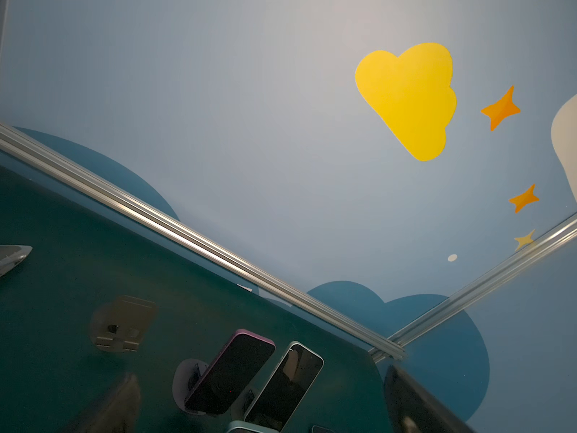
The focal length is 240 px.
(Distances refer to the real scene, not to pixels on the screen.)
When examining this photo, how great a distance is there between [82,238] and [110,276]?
0.090 m

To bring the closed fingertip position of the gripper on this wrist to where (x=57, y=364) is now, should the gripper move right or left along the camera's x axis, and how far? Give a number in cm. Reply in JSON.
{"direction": "left", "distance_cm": 28.9}

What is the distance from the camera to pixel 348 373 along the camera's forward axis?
706 millimetres

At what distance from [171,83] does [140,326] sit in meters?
0.361

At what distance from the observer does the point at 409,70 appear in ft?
1.508

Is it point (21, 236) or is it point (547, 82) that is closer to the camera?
point (21, 236)

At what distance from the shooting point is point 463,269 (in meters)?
0.750

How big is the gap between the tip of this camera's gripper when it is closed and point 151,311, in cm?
30.1

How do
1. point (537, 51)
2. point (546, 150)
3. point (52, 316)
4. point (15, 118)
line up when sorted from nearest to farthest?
point (52, 316), point (15, 118), point (537, 51), point (546, 150)

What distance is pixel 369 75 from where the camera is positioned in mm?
453

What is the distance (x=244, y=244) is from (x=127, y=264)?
0.838ft

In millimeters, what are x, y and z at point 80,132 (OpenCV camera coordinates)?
(-376, -141, 408)

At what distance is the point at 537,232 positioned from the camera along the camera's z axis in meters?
0.719

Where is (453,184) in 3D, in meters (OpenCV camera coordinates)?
(0.362, -0.062, 0.598)

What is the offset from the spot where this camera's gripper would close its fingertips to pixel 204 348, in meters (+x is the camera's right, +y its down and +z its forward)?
(-0.151, 0.178, 0.343)

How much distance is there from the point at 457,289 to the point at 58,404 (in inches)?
38.04

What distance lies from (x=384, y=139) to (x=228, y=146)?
0.306 meters

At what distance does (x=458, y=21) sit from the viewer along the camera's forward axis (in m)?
0.437

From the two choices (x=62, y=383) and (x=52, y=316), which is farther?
(x=52, y=316)

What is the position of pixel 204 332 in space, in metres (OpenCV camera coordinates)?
(-0.172, 0.219, 0.455)

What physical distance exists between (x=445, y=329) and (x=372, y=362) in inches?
9.99

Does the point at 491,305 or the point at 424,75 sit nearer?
the point at 424,75

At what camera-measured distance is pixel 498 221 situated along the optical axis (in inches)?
26.68

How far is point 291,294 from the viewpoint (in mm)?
652

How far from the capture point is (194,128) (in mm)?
440

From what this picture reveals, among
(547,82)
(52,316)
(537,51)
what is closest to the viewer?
(52,316)

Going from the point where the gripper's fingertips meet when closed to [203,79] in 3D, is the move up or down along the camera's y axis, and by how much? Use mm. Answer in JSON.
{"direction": "up", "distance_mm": 268}
